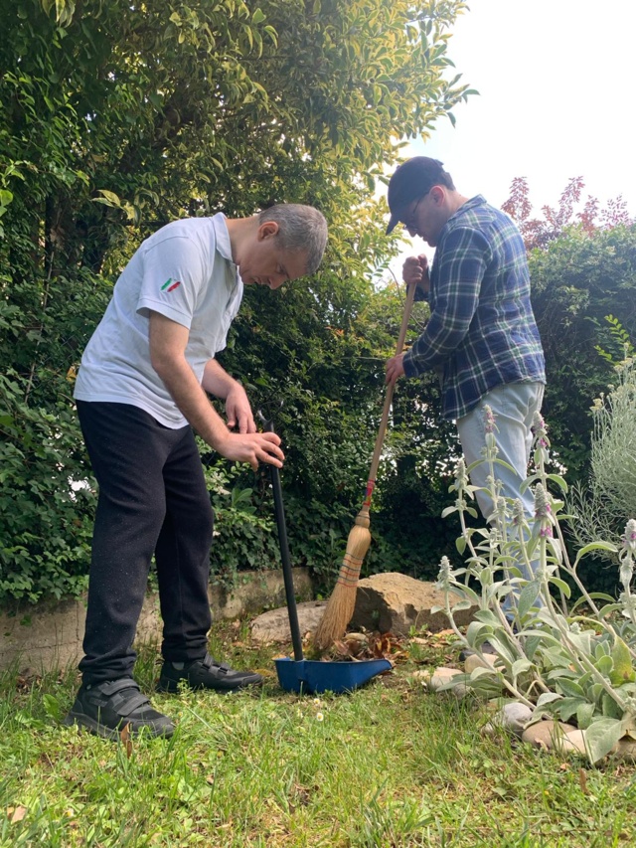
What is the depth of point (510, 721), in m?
2.16
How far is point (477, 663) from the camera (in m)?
2.81
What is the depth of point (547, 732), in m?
2.03
